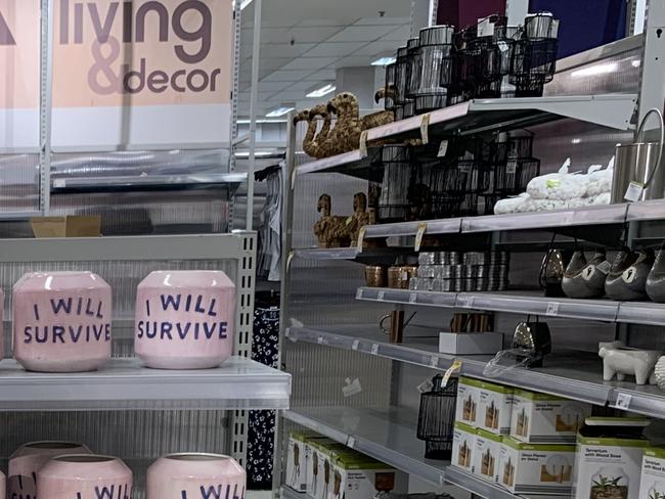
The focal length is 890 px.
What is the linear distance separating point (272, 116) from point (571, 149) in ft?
40.1

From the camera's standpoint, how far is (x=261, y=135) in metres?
15.1

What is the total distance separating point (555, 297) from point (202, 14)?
5.78 ft

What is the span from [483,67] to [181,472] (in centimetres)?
202

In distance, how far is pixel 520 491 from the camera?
99.0 inches

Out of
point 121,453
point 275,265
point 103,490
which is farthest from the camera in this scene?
point 275,265

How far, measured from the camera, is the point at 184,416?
5.19 ft

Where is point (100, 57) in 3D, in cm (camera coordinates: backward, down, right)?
(-364, -78, -94)

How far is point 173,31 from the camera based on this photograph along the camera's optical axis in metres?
3.47

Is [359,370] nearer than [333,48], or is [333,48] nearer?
[359,370]

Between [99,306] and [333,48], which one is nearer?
[99,306]

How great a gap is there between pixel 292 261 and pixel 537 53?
2.32 metres

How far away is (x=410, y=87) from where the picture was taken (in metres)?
3.19

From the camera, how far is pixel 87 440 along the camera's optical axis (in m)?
1.61

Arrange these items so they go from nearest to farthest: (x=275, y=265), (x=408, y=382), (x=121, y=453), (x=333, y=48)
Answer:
(x=121, y=453)
(x=408, y=382)
(x=275, y=265)
(x=333, y=48)

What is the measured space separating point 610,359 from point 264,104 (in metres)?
12.2

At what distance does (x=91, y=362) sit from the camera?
1.15m

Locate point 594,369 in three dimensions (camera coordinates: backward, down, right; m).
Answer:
(-2.54, 0.34, 0.75)

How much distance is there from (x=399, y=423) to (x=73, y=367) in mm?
3007

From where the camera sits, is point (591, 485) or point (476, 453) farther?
point (476, 453)

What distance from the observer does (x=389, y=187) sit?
3588 millimetres

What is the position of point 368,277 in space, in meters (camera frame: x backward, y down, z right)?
(-3.74, 0.12, 0.15)

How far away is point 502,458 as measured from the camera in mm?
2621
